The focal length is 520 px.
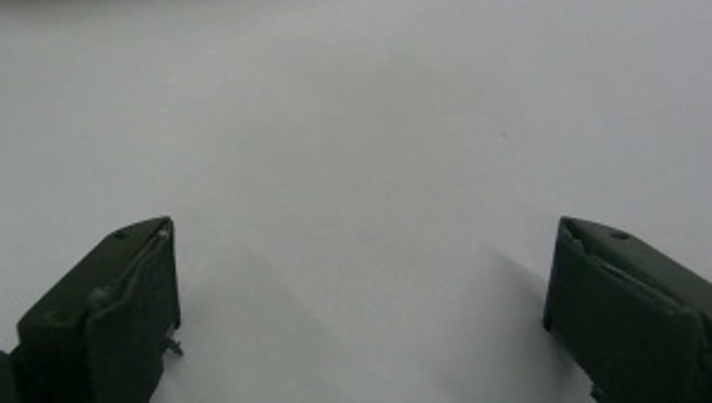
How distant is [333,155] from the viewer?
12.4 cm

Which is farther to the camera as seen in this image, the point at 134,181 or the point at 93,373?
the point at 134,181

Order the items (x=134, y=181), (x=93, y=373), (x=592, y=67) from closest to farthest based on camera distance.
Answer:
(x=93, y=373) < (x=134, y=181) < (x=592, y=67)

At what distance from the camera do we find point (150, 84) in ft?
0.437

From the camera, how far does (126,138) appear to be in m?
0.124

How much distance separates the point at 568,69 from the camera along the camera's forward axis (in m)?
0.142

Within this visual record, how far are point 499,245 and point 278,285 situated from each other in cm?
4.8

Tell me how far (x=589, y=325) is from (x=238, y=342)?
6.3cm

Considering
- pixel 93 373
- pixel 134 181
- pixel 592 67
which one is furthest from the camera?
pixel 592 67

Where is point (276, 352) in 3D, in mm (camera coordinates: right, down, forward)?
(-16, 30, 99)

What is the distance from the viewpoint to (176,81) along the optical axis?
0.439 feet

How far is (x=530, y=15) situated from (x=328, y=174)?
79 mm

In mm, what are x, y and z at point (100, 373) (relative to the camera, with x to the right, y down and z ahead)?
(-31, 21, 59)

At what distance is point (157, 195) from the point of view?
116mm

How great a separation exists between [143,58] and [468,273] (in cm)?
10.2

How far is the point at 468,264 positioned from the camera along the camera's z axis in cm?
11.1

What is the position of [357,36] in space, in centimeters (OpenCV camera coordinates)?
(0.0, -4.5, 14.5)

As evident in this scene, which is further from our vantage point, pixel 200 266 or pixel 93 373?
pixel 200 266

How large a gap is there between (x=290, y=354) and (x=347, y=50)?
8.3 centimetres

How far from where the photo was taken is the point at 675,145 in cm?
13.1

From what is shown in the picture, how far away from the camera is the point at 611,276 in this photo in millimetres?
78

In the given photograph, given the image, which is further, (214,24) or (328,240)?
(214,24)

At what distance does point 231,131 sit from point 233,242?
0.031m
